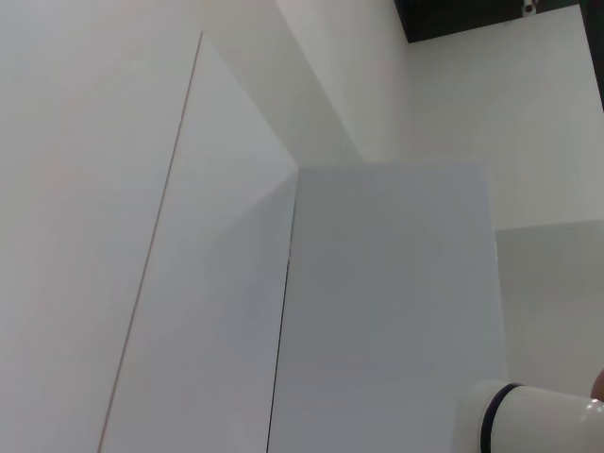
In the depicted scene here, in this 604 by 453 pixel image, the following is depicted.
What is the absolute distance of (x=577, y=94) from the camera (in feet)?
7.57

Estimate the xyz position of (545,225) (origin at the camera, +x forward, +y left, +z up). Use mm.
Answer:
(2132, -916, 16)

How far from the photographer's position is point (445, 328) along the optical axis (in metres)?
0.99

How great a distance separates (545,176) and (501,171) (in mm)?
164

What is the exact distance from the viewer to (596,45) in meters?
3.78

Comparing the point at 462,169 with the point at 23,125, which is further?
the point at 462,169

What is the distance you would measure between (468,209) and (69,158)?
74.1 centimetres

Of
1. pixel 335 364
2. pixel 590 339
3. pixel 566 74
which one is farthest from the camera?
pixel 566 74

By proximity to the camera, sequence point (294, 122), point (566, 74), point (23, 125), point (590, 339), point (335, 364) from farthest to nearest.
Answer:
point (566, 74) → point (590, 339) → point (294, 122) → point (335, 364) → point (23, 125)

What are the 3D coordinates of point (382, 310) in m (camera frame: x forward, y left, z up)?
(1.043, -0.158, -0.147)

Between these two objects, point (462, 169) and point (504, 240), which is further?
point (504, 240)

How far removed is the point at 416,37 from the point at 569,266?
4.372 ft

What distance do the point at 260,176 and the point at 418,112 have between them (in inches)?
67.10

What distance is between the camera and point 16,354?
533mm

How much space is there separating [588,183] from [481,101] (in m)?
0.59

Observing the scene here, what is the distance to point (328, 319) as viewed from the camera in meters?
1.06

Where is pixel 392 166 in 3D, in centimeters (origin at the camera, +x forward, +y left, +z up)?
(119.5, -20.0, 13.1)

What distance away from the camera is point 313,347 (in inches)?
41.22

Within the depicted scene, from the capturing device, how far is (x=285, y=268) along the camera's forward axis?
1.13 metres

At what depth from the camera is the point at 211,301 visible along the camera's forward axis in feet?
2.83

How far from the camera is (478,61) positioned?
258.6 centimetres

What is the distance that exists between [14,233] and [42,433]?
0.632 ft

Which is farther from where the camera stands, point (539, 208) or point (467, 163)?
point (539, 208)
